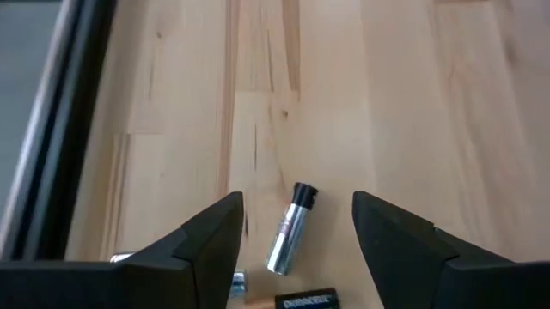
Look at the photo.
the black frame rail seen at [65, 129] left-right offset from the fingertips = Left by 13.2 centimetres
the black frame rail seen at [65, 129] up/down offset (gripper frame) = Up by 1.6 centimetres
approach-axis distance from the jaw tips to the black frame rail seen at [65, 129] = 5.7 centimetres
